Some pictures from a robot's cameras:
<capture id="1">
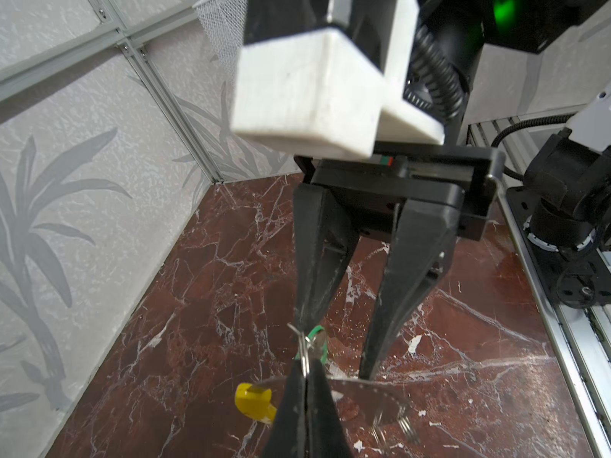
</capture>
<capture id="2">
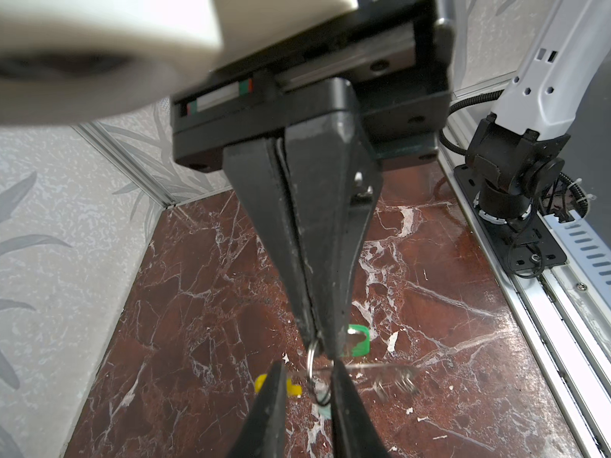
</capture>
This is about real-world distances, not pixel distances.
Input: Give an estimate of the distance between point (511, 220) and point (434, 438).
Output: 0.285 m
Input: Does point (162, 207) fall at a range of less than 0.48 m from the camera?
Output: no
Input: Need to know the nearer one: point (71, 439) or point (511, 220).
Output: point (511, 220)
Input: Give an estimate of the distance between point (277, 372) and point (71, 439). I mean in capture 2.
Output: 0.600 m
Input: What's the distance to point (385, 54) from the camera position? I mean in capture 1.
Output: 0.063 m
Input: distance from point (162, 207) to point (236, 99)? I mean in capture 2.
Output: 0.789 m
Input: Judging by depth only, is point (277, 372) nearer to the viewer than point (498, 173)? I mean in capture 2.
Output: yes
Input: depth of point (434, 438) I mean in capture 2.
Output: 0.284 m
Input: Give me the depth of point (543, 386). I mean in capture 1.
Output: 0.281 m
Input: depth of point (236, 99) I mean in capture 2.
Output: 0.088 m
